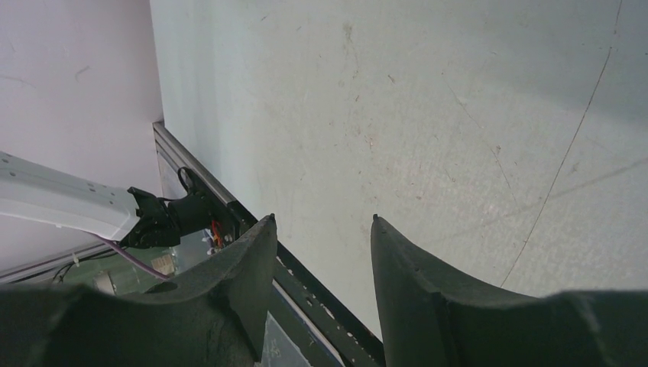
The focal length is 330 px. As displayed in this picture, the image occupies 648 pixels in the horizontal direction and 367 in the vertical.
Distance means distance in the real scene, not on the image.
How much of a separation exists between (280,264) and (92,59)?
21.69 inches

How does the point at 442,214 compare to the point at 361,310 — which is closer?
the point at 442,214

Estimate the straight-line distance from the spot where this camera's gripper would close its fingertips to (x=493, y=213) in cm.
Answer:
12.1

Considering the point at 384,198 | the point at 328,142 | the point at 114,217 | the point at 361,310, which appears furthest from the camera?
the point at 114,217

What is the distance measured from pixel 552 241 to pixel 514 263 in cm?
2.8

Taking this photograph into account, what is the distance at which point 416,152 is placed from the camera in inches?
9.40

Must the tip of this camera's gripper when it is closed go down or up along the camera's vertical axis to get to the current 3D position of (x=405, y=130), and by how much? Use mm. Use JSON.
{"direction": "up", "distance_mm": 56}

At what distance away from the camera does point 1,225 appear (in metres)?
0.653

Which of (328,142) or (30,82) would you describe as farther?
(30,82)

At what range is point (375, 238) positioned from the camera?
0.130 meters

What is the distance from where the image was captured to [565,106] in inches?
6.46

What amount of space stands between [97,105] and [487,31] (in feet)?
2.451

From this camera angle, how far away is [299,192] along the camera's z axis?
1.213ft

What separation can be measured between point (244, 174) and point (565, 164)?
1.254 ft

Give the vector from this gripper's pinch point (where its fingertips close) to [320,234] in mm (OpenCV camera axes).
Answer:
(-5, 38, 210)

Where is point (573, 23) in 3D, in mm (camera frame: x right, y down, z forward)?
(116, -75, 153)

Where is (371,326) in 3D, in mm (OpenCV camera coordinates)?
(45, 144, 332)

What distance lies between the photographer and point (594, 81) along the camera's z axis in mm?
153

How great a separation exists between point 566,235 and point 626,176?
42 millimetres

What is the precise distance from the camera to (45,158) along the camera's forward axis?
0.654 metres

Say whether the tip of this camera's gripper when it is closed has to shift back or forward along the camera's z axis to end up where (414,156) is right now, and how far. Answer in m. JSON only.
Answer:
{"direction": "forward", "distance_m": 0.091}

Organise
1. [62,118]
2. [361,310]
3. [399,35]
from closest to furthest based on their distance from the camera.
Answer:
[399,35]
[361,310]
[62,118]

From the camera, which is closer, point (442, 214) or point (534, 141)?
point (534, 141)

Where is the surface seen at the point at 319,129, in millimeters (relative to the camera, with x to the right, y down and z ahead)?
(-7, -51, 314)

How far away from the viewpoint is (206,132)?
0.531 m

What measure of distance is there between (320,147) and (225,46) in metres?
0.204

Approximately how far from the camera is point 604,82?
0.150m
